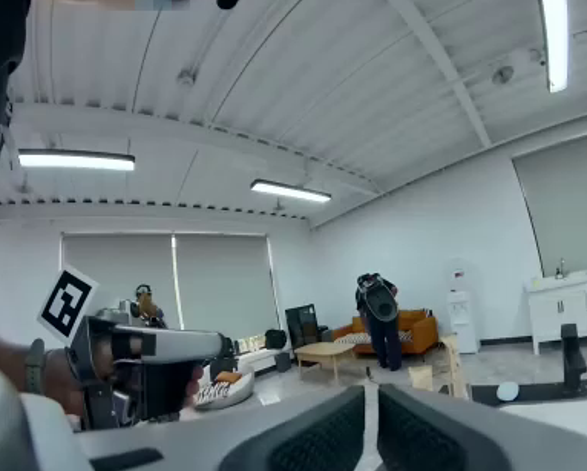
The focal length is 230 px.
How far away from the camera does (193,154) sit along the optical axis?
2.690 metres

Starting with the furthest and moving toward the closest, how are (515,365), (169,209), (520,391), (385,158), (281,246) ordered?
(281,246), (169,209), (385,158), (515,365), (520,391)

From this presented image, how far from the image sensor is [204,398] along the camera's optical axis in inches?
102.40

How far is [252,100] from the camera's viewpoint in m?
2.036

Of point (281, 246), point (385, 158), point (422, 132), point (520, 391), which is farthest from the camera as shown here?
point (281, 246)

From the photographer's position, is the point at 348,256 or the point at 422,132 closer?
the point at 422,132

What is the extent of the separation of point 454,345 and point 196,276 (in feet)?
13.695

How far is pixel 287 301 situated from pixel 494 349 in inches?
147.27

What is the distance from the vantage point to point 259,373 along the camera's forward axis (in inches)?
142.85

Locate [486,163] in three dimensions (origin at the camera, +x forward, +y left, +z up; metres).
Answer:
(2.404, -2.505, 1.120)

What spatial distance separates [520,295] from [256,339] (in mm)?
4345

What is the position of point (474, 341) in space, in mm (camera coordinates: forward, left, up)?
(2049, -2170, -1290)

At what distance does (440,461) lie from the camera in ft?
0.133

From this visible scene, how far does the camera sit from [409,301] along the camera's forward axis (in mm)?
3179

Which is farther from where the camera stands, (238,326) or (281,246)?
(281,246)

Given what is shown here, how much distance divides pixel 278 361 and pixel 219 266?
1.943 metres

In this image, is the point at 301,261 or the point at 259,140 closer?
the point at 259,140

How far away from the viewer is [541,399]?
0.251 metres

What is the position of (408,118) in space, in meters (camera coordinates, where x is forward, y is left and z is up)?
(2.242, -1.160, 1.335)

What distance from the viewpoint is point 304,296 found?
4.796 meters

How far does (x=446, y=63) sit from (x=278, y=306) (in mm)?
4413

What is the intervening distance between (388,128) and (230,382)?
12.418ft

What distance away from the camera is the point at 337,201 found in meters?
4.537
